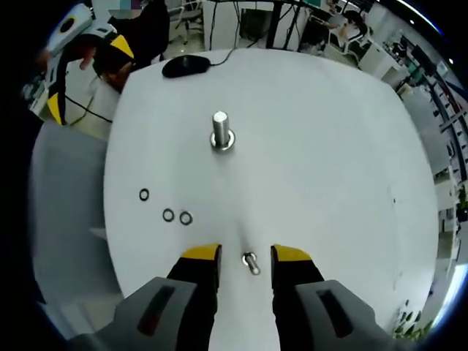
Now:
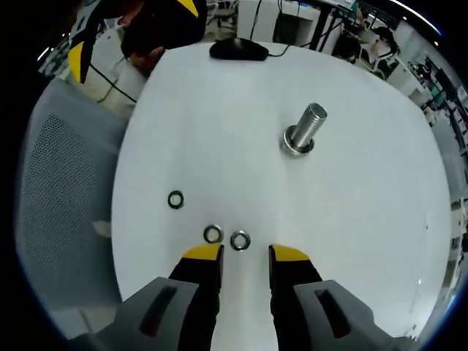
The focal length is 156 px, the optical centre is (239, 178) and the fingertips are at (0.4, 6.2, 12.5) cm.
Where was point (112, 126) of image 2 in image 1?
[96, 150]
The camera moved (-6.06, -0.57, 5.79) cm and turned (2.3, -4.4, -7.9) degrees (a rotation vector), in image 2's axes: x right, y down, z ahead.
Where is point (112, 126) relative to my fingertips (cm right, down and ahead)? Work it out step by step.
Match in image 1: (96, 150)
Lens distortion: too large to triangulate
Depth: about 16.7 cm
Right of the camera: about -19.1 cm
Down from the camera: about -7.9 cm
From the fingertips = (right, down, depth) - fingertips = (-19.1, -7.9, 16.7) - (0.4, 6.2, 12.5) = (-19.5, -14.1, 4.2) cm
Is that point where the fingertips would close? no
